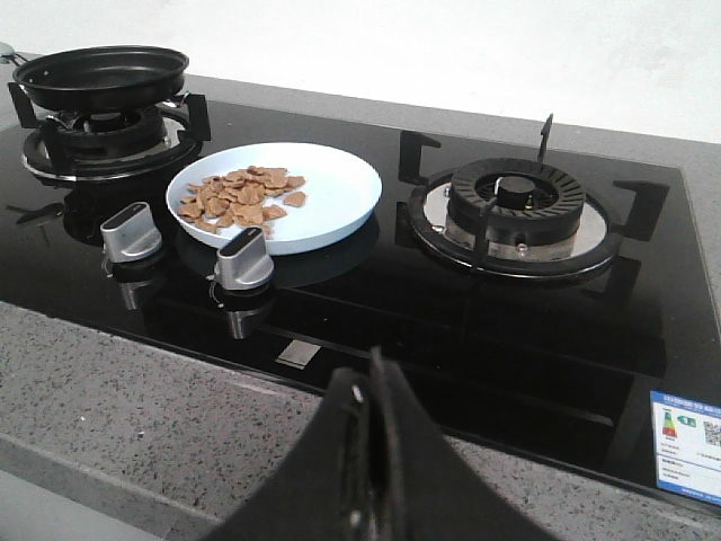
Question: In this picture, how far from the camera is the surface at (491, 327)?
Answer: 14.5 inches

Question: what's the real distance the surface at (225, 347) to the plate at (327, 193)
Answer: 7.9 inches

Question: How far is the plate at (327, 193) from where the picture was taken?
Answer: 20.0 inches

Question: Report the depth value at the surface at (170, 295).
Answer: 15.6 inches

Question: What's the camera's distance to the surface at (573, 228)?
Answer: 17.6 inches

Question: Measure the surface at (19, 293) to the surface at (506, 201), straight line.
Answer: 14.8 inches

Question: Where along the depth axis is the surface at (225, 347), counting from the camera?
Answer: 13.9 inches

